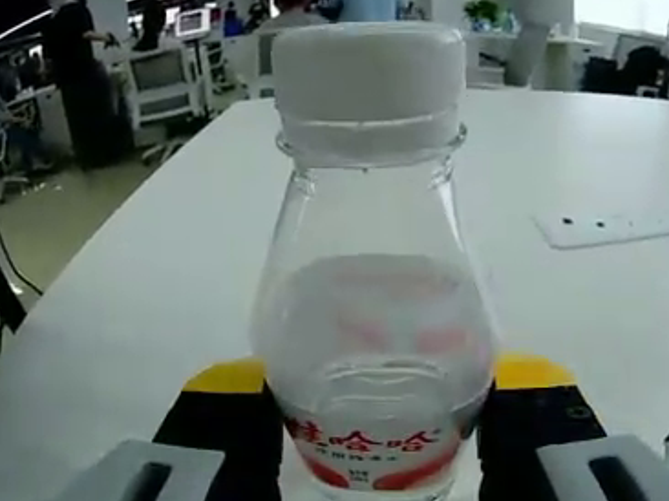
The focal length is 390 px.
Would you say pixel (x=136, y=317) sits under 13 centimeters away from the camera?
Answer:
No
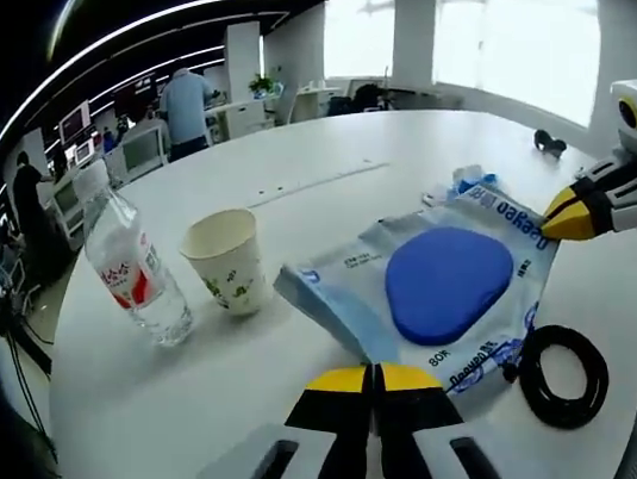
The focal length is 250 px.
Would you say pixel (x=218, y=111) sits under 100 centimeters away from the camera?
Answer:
No
